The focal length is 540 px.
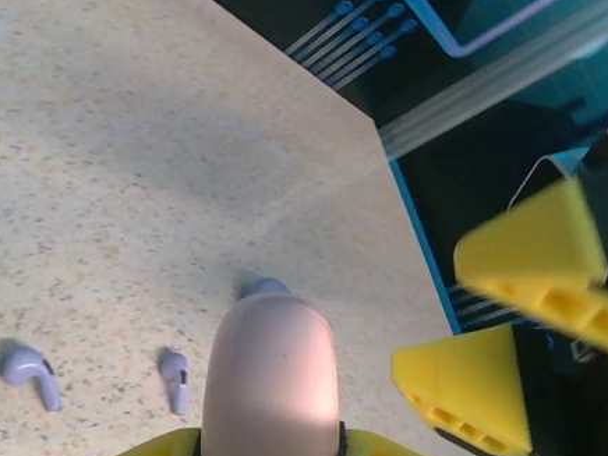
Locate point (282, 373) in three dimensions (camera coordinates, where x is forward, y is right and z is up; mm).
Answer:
(75, -3, -20)

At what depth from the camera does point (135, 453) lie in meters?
0.077

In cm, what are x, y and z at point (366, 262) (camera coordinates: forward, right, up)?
(58.3, 6.5, -3.8)

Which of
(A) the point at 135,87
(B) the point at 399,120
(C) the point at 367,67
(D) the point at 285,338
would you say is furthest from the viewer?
(B) the point at 399,120

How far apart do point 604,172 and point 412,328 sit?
465mm

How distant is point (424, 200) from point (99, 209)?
629mm

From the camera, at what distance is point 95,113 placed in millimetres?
337

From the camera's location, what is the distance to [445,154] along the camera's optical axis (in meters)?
0.851

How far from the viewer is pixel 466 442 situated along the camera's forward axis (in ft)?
0.760

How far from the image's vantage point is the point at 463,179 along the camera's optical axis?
32.58 inches

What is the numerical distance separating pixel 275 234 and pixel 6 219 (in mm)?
236

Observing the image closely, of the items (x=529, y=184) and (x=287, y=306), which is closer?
(x=287, y=306)

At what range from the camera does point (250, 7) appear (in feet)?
1.929

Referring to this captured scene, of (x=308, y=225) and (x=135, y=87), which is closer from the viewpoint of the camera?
(x=135, y=87)

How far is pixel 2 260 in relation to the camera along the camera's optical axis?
238mm

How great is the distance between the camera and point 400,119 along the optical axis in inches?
34.01

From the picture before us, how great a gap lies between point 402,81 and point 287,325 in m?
0.749

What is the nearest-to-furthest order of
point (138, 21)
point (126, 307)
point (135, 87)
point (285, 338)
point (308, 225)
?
point (285, 338) → point (126, 307) → point (135, 87) → point (138, 21) → point (308, 225)

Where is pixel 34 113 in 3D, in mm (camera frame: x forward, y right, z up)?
(294, -150, 64)

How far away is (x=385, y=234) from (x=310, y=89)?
0.201 metres

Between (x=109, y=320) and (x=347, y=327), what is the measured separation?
25.9cm

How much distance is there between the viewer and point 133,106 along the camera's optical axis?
1.220 ft

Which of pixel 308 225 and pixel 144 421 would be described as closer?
pixel 144 421
